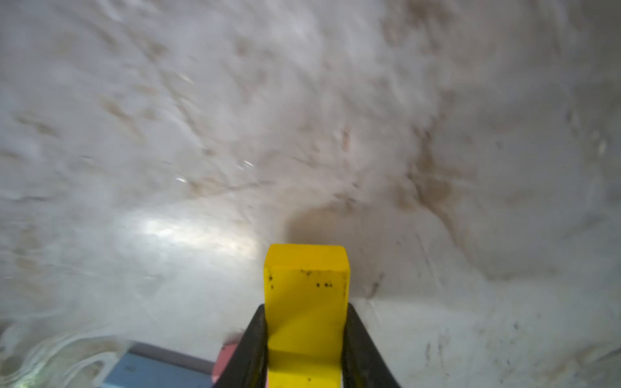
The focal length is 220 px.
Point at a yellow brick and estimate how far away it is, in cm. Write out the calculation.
Position in the image: (307, 271)
Edges: (266, 316), (346, 316)
Span in the image = 346 - 266 = 80 px
Actual span: about 2.9 cm
Depth = focal length * actual span / span in the image = 220 * 2.9 / 80 = 8.0 cm
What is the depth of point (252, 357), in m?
0.07
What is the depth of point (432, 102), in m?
0.08
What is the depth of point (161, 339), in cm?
11.5
